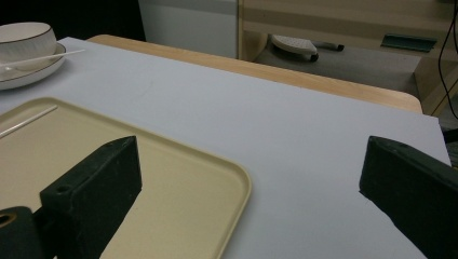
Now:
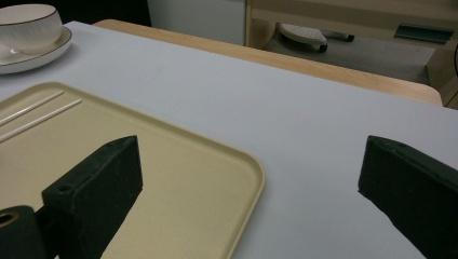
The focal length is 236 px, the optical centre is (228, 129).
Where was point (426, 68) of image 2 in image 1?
[413, 75]
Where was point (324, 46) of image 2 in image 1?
[315, 56]
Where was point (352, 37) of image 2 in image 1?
[342, 46]
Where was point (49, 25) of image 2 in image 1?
[43, 42]
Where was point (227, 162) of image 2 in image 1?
[216, 172]
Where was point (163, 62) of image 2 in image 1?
[155, 75]
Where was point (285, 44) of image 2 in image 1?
[277, 54]
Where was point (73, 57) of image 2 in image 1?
[67, 73]
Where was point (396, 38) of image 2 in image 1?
[383, 47]
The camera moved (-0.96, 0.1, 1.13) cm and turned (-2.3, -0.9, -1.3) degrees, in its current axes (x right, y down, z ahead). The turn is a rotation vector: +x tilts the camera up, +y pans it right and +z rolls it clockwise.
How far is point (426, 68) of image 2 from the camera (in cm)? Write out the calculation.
Match in image 1: (413, 75)
Lens distortion: small
Without the rotation = (413, 75) rotated by (2.3, 0.9, 1.3) degrees = (422, 69)
Parallax in x = 422 - 426 = -4 px, too small to triangulate
Depth ~ 151.8 cm
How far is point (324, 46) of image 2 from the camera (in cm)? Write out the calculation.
Match in image 1: (315, 56)
Lens distortion: small
Without the rotation = (315, 56) rotated by (2.3, 0.9, 1.3) degrees = (322, 47)
Parallax in x = 322 - 324 = -2 px, too small to triangulate
Depth ~ 169.4 cm
